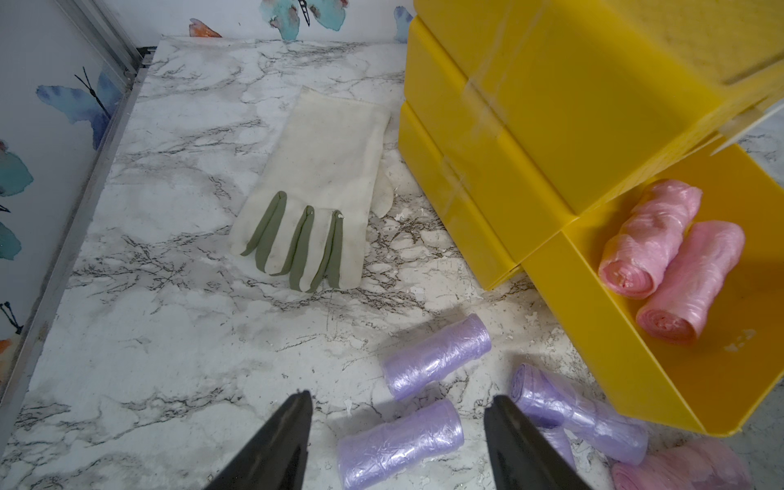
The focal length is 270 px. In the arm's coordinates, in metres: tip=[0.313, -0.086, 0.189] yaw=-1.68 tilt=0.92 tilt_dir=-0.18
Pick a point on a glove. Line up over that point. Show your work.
Glove: pixel (321, 179)
Spot straight below the gripper: (378, 396)
Gap right in the image ≈ -0.073 m
Gap up in the image ≈ 0.220 m
Image right, in the arm's axes = (cos(yaw), sin(yaw)) = (cos(-1.68), sin(-1.68)) = (-0.109, -0.994)
Image up, in the arm's axes = (-sin(yaw), cos(yaw)) = (0.994, -0.109)
Move = gap right × image right + gap up × image up = -0.073 × (-0.109, -0.994) + 0.220 × (0.994, -0.109) = (0.227, 0.049) m
Target = tip + move = (0.313, -0.086) + (0.227, 0.049) = (0.540, -0.037) m
Length of the move = √(0.227² + 0.049²) = 0.232 m
Lined up to begin with (within 0.02 m)? 0.232 ≥ 0.02, so no
